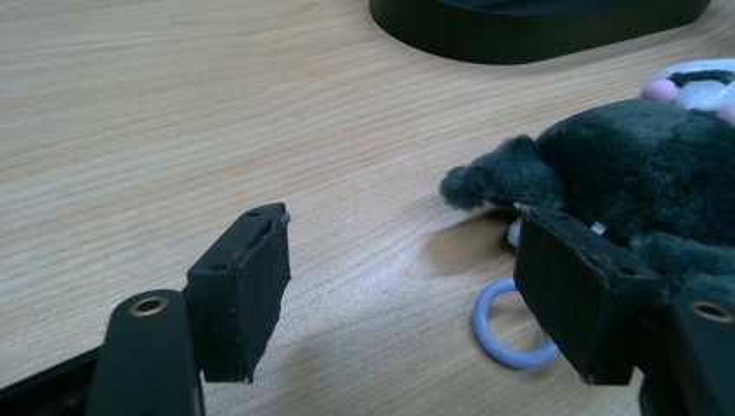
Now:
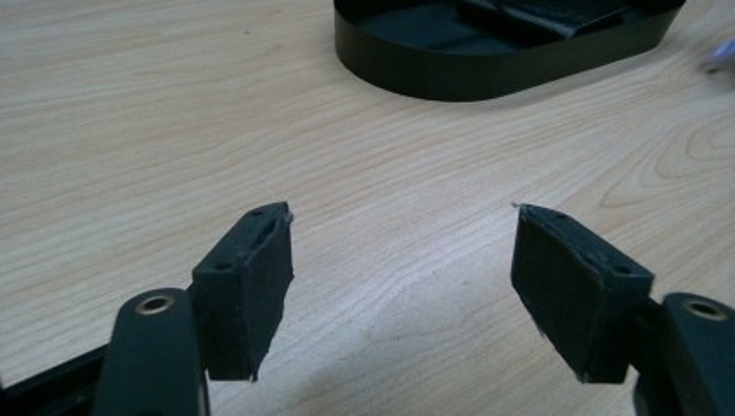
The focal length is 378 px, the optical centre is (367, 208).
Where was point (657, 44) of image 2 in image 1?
[698, 17]
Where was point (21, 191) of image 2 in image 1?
[68, 126]
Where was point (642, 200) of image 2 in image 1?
hidden
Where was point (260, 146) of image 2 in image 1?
[298, 96]
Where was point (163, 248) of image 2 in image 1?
[207, 184]
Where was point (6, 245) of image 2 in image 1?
[58, 173]
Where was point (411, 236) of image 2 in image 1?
hidden
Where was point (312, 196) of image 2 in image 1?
[350, 144]
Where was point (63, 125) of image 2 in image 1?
[104, 68]
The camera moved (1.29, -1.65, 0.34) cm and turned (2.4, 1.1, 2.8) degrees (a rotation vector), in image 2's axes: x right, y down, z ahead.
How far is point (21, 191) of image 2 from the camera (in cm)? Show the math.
In image 1: (68, 126)
Lens distortion: small
With the camera's turn undone = (68, 126) rotated by (-2.4, -1.1, -2.8) degrees = (55, 156)
Shift in y = 156 − 191 = -35 px
Pixels from centre = 156 − 208 = -52 px
Depth = (focal length × move down − pixels from centre × move ahead) / shift = (378 × (-1.65) − (-52) × 0.34) / (-35) = (-623.7 − (-17.68)) / (-35) = -606.02 / (-35) = 17.3 cm
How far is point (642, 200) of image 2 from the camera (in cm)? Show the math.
In image 1: hidden, so can't triangulate
Estimated depth ≈ 18.2 cm
